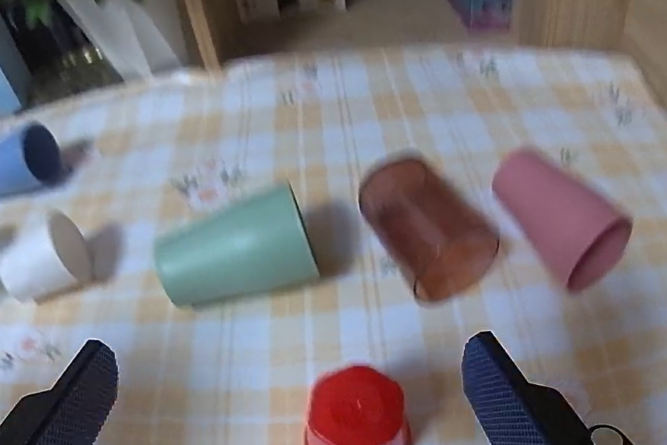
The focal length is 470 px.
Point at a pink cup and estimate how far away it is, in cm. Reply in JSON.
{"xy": [578, 233], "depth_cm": 27.0}
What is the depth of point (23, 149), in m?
0.45
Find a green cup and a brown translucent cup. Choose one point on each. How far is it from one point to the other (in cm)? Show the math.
Green cup: pixel (252, 246), depth ≈ 30.9 cm
Brown translucent cup: pixel (438, 239), depth ≈ 28.1 cm
Offset in the image plane ≈ 11.6 cm
Depth offset = 30.9 − 28.1 = 2.8 cm
Distance = √(offset in the image plane² + depth offset²) = √(11.6² + 2.8²) = 11.9 cm
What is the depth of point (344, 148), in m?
0.45
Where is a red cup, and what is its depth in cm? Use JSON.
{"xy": [358, 435], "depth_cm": 20.8}
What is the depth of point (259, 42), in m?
0.66
